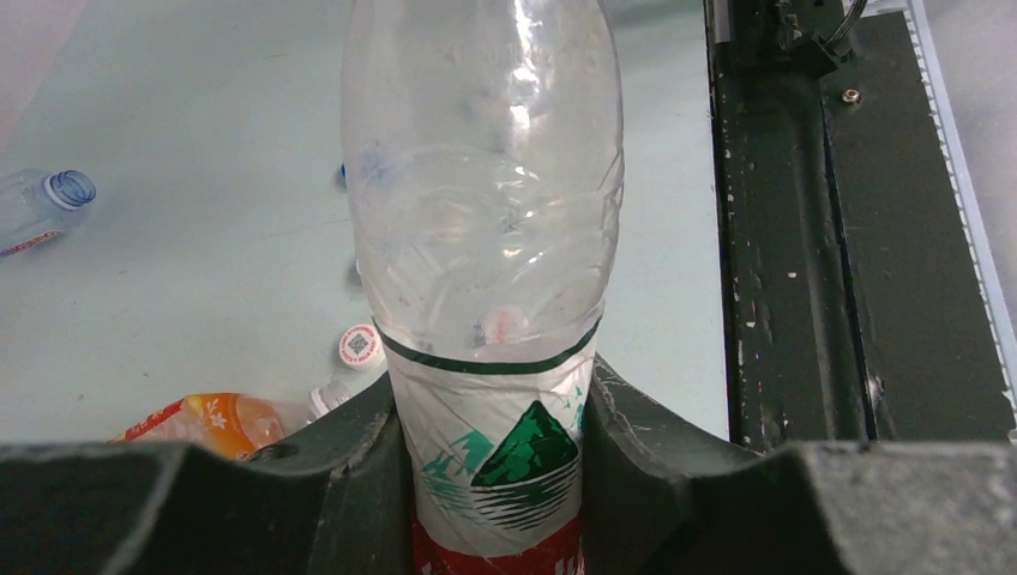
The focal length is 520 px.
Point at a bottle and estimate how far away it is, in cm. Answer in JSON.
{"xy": [481, 84], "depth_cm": 7.9}
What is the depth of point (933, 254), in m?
0.275
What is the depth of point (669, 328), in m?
0.298
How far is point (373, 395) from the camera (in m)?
0.100
